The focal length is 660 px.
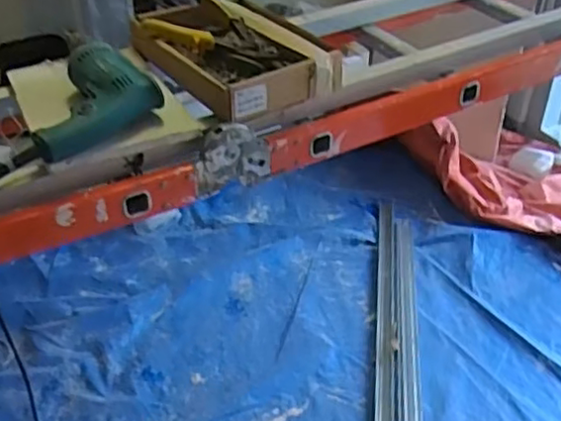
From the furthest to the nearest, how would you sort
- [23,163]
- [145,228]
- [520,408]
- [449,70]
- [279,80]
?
[145,228] → [520,408] → [449,70] → [279,80] → [23,163]

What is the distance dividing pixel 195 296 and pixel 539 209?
1.445 metres

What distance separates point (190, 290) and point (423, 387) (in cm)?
87.6

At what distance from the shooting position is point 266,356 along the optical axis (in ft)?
6.969

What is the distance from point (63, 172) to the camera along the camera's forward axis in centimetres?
80.1

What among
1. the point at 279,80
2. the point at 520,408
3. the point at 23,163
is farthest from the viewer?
the point at 520,408

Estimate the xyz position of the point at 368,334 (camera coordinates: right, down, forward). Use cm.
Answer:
(29.2, 41.1, 218.8)

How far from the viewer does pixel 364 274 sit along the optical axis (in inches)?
95.38

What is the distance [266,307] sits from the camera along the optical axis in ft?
7.545

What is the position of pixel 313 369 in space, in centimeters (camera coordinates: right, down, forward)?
(10.3, 50.1, 206.8)

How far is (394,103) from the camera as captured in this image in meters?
0.986

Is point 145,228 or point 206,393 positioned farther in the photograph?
point 145,228

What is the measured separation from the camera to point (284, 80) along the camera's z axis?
89.4 centimetres

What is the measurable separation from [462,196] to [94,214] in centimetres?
200.1

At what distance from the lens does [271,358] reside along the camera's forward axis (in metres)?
2.117

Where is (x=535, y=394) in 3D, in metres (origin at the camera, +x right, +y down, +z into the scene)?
(0.769, 0.555, 1.992)

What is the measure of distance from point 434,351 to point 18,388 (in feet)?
4.354

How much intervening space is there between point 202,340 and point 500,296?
1.063m

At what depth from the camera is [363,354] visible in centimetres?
211.4

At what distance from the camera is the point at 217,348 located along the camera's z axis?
7.113 ft

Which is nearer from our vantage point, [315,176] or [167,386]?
[167,386]

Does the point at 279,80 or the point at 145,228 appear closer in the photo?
the point at 279,80

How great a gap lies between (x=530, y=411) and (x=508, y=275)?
60.1cm
